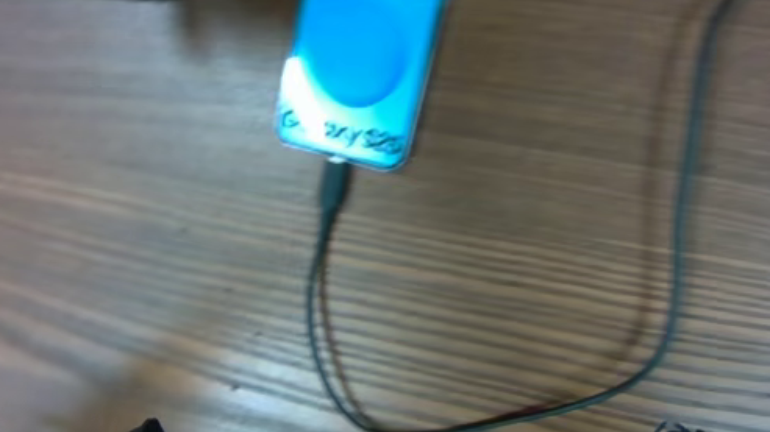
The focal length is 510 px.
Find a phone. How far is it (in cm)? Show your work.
Pixel: (356, 72)
Edge pixels: (293, 49), (425, 82)
Span in pixels = √((425 − 293)² + (82 − 49)²) = 136 px
Actual span ≈ 6.9 cm
Depth = focal length × actual span ÷ span in pixels = 510 × 6.9 ÷ 136 = 25.9 cm
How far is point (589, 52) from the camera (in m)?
0.229
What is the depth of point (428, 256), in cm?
26.4
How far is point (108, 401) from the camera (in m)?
0.331
